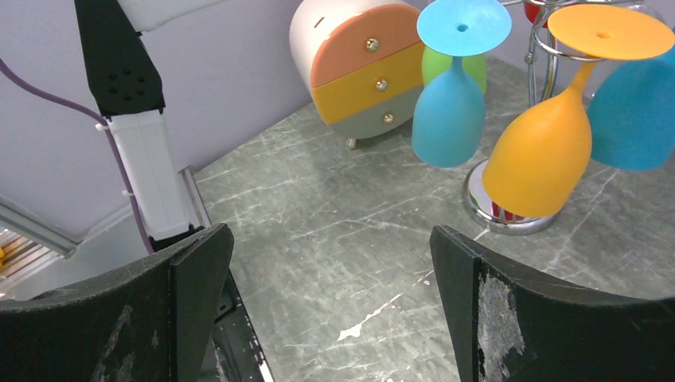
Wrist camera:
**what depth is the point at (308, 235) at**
0.606 metres

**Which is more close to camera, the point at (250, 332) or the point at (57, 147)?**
the point at (250, 332)

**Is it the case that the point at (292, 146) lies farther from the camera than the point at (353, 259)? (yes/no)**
yes

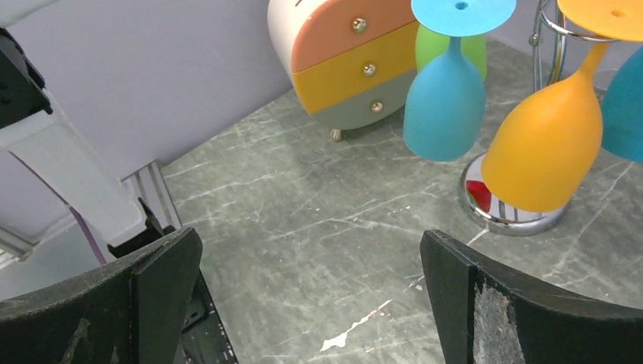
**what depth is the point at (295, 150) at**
0.719 metres

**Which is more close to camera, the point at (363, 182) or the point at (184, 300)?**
the point at (184, 300)

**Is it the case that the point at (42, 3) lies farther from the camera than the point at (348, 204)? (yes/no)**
no

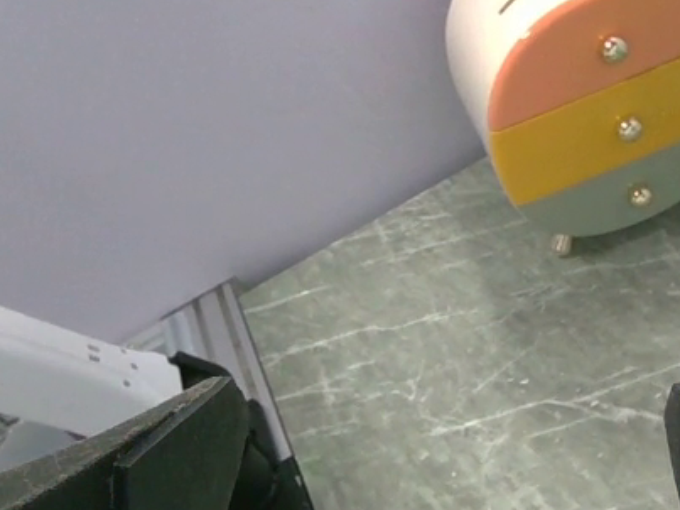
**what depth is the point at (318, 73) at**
0.777 metres

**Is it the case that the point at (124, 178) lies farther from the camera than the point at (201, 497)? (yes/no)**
yes

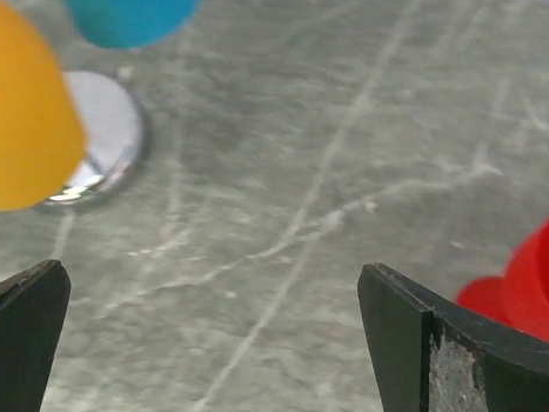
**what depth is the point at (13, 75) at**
0.213 metres

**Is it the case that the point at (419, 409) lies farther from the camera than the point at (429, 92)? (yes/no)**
no

